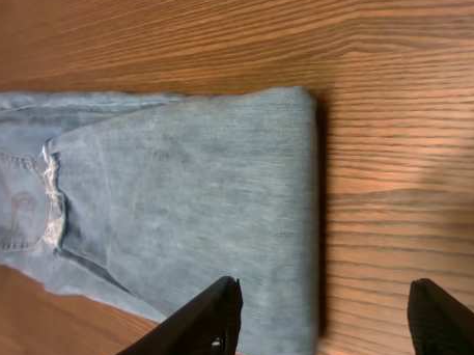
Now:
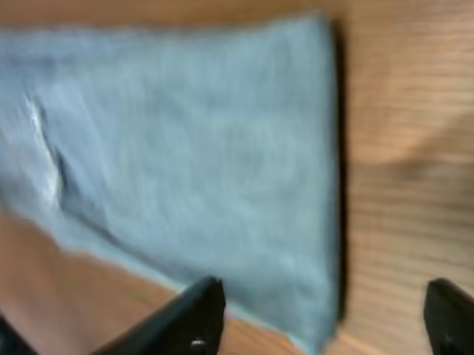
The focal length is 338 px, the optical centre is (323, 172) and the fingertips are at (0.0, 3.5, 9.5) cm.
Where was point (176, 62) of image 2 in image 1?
[182, 118]
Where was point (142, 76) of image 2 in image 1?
[152, 130]
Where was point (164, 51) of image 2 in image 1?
[172, 109]
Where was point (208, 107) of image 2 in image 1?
[206, 154]
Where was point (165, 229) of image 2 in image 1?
[160, 266]
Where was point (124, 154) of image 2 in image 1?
[134, 197]
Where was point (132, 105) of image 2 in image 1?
[142, 154]
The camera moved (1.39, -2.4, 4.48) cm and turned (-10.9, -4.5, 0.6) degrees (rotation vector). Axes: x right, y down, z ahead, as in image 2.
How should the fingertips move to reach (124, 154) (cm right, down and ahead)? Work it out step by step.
In image 1: (134, 197)
Lens distortion: small
With the camera's turn undone = (134, 197) rotated by (10.9, 4.5, -0.6) degrees = (167, 135)
Shift in x = 167 − 124 = 43 px
Pixels from centre = 167 − 323 = -156 px
Depth = (focal length × move right − pixels from centre × move ahead) / shift = (338 × 1.39 − (-156) × 4.48) / 43 = (469.82 − (-698.88)) / 43 = 1168.7 / 43 = 27.2 cm
Right of the camera ≈ -16.2 cm
Down from the camera ≈ -1.5 cm
Offset = (right, down, depth) − fingertips = (-16.2, -1.5, 27.2) − (0.0, 3.5, 9.5) = (-16.2, -5.0, 17.7) cm
Between the fingers? no
